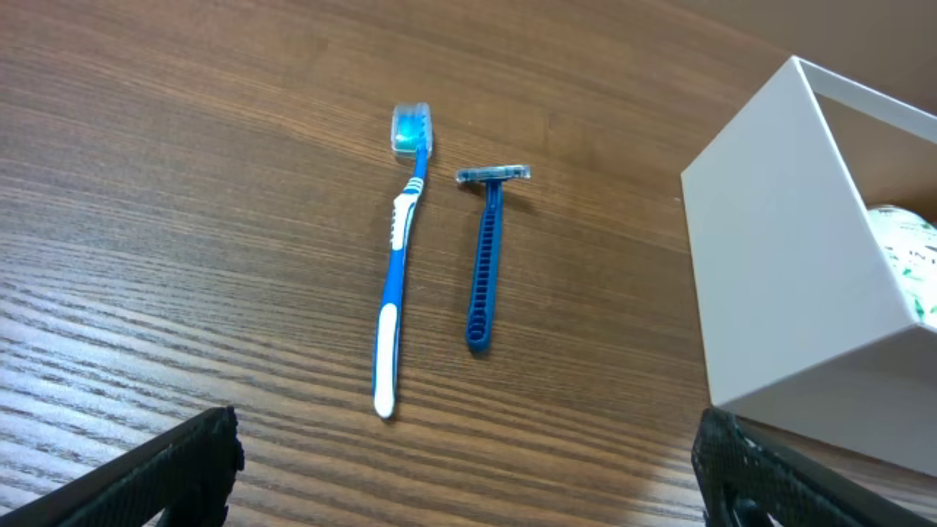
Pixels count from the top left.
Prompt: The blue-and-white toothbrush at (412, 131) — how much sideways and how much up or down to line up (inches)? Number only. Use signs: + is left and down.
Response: [1.3, -0.8]

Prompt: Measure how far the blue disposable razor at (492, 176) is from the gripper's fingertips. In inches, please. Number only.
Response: 7.9

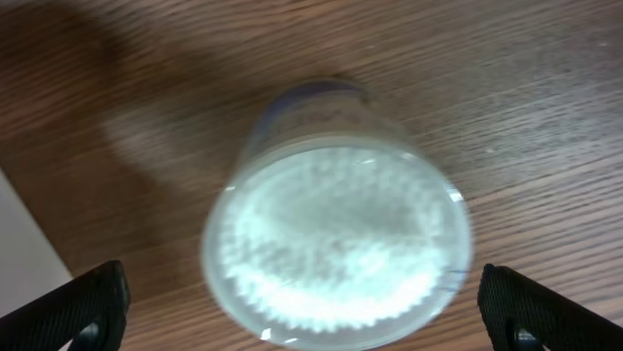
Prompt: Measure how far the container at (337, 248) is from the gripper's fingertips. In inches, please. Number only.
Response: 0.8

